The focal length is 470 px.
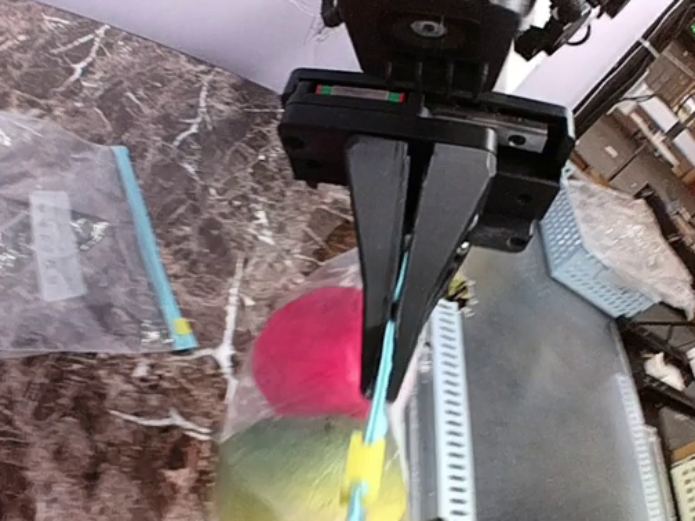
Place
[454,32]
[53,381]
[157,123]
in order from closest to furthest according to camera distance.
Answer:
[454,32], [53,381], [157,123]

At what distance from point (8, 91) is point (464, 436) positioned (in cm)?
58.1

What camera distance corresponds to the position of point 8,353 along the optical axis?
260mm

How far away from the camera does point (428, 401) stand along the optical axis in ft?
1.366

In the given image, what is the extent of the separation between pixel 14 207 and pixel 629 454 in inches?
29.89

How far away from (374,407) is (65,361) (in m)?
0.252

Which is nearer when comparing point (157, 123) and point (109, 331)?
point (109, 331)

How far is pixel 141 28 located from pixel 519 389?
732 mm

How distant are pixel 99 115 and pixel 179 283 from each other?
0.225 meters

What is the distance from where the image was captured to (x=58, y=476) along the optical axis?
0.234 metres

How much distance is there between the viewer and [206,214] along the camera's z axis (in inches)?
16.87

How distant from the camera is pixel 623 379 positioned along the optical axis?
0.633 meters

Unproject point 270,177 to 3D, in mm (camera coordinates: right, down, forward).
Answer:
(-83, -91, 507)

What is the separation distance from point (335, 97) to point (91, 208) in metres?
0.305

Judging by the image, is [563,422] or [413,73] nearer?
[413,73]

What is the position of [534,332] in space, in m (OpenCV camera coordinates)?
(0.241, 0.091, 0.574)

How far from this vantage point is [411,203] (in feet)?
0.504

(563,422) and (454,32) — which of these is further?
(563,422)

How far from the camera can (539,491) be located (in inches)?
16.25

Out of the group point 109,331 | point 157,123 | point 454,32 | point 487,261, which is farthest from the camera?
point 487,261

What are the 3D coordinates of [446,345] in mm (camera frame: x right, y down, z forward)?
(102, 87, 476)

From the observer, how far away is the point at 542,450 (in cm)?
45.1

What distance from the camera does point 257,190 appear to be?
48.2 centimetres
